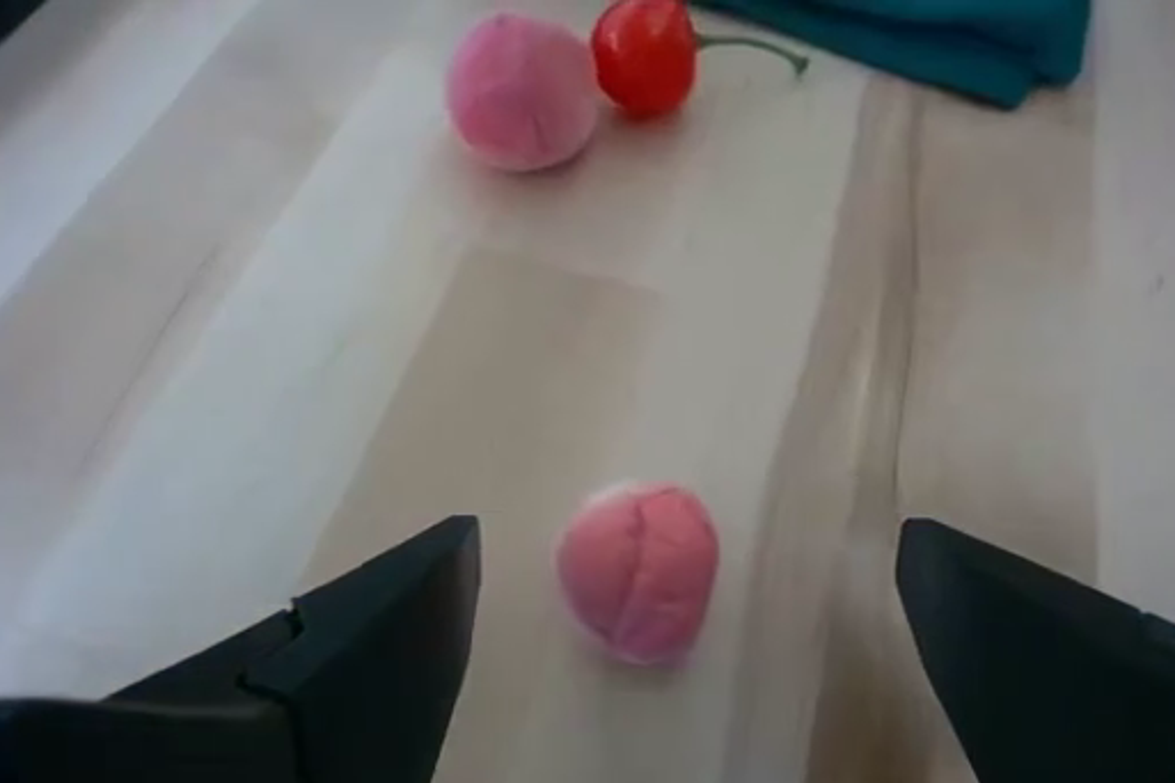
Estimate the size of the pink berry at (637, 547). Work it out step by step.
Actual size ≈ 2.8 cm
Edges: (637, 486), (637, 662)
Size in the image = 662 - 486 = 176 px
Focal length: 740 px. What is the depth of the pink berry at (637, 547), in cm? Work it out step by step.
Distance = focal length × actual size / size in the image = 740 × 2.8 / 176 = 11.8 cm
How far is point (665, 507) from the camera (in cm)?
11.2
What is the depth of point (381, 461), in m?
0.138
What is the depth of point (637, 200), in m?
0.168
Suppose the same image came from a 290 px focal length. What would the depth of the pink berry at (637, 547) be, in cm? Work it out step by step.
Distance = focal length × actual size / size in the image = 290 × 2.8 / 176 = 4.6 cm
